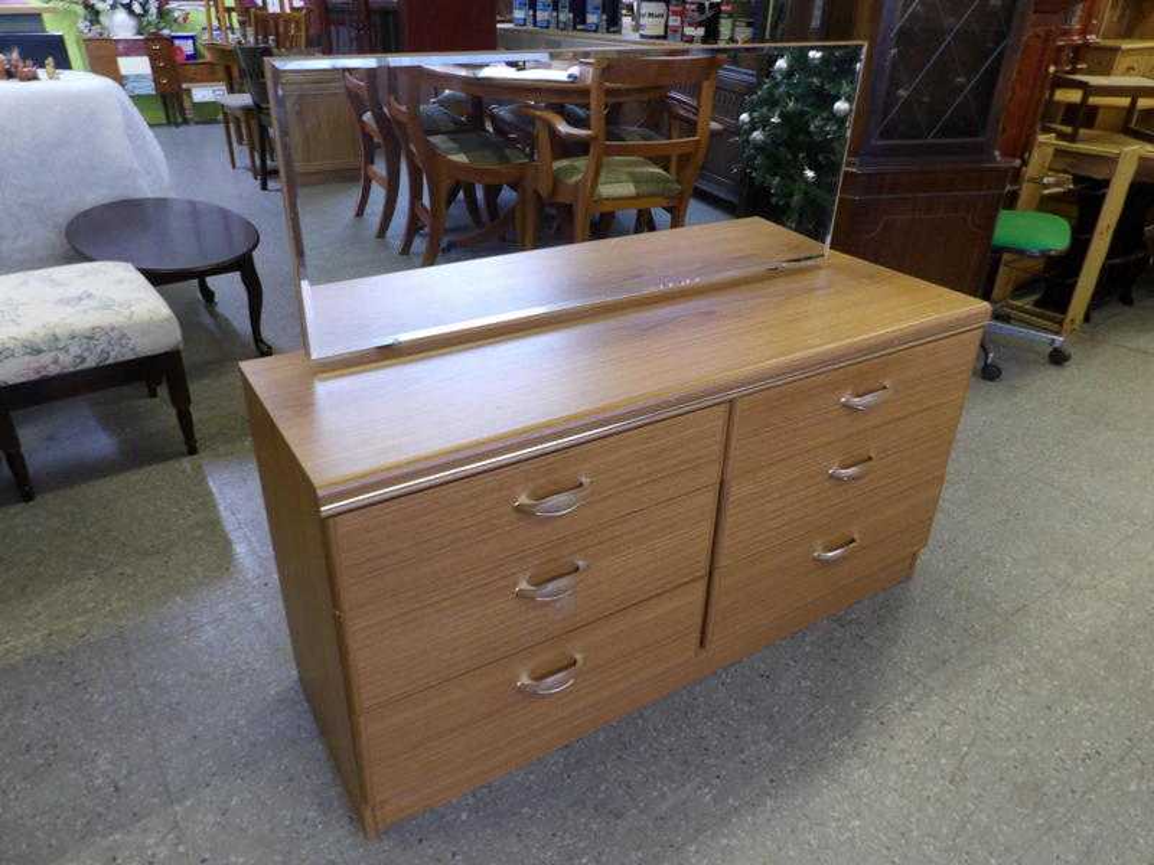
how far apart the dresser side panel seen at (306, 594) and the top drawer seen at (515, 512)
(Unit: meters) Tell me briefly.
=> My estimate is 0.4 m.
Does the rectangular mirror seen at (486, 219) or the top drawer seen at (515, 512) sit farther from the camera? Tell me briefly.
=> The rectangular mirror, by depth.
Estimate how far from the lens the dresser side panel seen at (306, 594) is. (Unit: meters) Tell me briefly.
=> 1.6 m, roughly.
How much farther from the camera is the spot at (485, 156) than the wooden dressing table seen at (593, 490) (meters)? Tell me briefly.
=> The gap is 0.3 m.
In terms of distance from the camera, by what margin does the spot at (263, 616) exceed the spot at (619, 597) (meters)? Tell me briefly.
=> The gap is 0.4 m.
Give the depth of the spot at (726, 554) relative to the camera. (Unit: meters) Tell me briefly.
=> Around 1.8 m.
